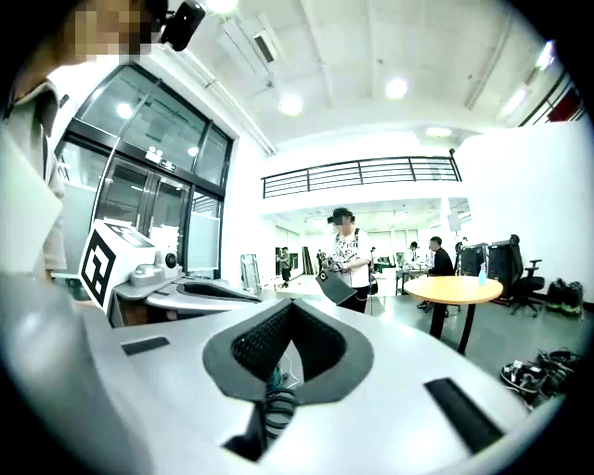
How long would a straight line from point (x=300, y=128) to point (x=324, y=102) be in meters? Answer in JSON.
{"value_m": 1.21}
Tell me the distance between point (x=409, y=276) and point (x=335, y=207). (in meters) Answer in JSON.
{"value_m": 2.77}
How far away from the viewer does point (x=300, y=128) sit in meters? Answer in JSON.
{"value_m": 4.11}
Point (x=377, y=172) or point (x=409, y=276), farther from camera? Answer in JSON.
{"value": "point (x=377, y=172)"}
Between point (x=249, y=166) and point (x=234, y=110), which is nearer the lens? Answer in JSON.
{"value": "point (x=234, y=110)"}
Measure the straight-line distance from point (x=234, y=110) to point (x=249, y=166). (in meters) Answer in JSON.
{"value_m": 1.70}
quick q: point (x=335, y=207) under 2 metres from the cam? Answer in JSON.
{"value": false}
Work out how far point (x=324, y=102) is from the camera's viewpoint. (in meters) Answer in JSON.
{"value_m": 3.12}
